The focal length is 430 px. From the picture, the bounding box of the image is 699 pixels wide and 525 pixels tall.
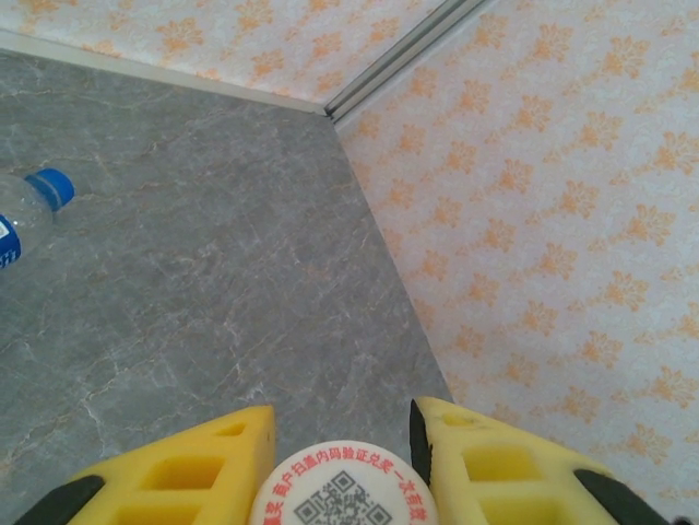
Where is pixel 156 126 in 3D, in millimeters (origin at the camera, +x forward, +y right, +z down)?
(473, -207, -152)

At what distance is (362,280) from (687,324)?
43.1cm

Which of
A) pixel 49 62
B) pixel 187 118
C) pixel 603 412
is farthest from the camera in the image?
pixel 603 412

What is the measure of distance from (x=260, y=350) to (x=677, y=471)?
58.7 cm

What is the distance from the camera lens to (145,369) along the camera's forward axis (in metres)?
0.363

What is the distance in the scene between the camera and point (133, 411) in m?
0.343

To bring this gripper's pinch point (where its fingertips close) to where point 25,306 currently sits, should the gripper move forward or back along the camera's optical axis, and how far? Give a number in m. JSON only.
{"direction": "forward", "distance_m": 0.224}

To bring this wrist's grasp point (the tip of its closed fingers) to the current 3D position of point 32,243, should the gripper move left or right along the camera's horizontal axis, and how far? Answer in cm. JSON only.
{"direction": "left", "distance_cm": 22.5}

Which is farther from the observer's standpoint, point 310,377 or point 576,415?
point 576,415

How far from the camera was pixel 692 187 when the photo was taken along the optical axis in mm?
530

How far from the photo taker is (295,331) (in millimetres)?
502

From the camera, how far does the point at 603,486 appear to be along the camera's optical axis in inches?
2.29

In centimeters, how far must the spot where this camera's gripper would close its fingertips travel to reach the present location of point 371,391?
48.3

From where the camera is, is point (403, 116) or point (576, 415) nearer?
point (576, 415)

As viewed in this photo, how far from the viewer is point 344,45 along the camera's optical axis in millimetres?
655

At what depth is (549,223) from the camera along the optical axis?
2.071ft

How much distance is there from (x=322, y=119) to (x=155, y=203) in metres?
0.391

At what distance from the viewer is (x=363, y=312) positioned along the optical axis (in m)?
0.609

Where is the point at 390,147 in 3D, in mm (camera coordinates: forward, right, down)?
(768, 83, -208)

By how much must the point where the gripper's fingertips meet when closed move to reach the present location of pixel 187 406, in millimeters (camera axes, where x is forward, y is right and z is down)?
(282, -139, 91)

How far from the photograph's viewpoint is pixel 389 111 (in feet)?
2.488

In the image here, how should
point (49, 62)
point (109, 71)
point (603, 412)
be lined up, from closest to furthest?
point (49, 62), point (109, 71), point (603, 412)

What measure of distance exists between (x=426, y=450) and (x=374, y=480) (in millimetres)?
11

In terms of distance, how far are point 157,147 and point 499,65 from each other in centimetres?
50.0

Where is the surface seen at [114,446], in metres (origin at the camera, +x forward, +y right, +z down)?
(0.323, -0.175, 0.139)

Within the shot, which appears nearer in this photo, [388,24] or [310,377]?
[310,377]

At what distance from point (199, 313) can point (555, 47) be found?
58.6cm
